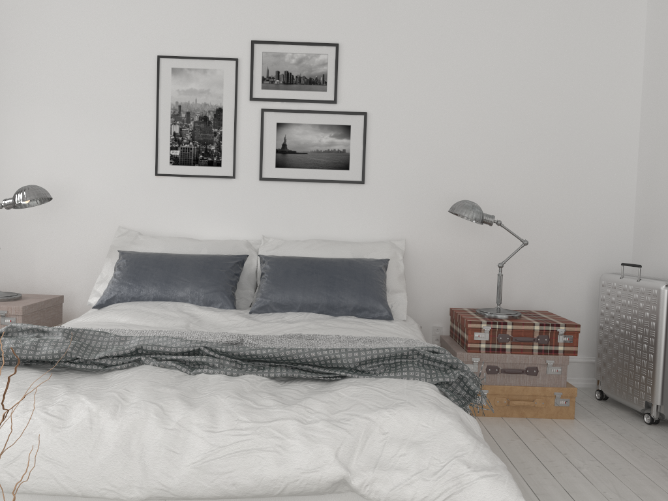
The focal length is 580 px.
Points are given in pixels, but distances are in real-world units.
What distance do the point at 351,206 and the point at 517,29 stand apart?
1.65m

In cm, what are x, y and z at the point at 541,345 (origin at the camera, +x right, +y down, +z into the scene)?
(119, 54, 332)

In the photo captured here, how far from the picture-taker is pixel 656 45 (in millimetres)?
3791

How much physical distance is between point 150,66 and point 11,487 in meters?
3.00

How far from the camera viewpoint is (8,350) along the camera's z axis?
82.1 inches

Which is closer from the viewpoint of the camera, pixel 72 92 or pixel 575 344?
pixel 575 344

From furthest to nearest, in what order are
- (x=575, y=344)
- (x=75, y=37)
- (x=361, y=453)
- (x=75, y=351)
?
(x=75, y=37), (x=575, y=344), (x=75, y=351), (x=361, y=453)

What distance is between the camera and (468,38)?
393 centimetres

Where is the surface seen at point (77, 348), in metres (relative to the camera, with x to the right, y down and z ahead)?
(-0.96, 0.36, 2.16)

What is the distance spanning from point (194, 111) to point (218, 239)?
88 centimetres

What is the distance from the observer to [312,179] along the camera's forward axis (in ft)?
13.0

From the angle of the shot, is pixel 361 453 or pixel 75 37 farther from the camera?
pixel 75 37

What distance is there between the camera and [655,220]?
3.74 m

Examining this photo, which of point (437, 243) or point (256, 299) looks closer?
point (256, 299)

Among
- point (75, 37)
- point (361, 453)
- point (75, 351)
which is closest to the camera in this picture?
point (361, 453)

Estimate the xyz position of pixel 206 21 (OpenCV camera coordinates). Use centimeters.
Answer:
(-86, -155, 391)

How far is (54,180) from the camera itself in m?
3.96

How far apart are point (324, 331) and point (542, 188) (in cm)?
209

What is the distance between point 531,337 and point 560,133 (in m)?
1.52

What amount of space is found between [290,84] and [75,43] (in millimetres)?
1481

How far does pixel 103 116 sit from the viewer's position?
12.9 ft

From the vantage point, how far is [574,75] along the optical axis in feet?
12.9

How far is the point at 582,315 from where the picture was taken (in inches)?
159
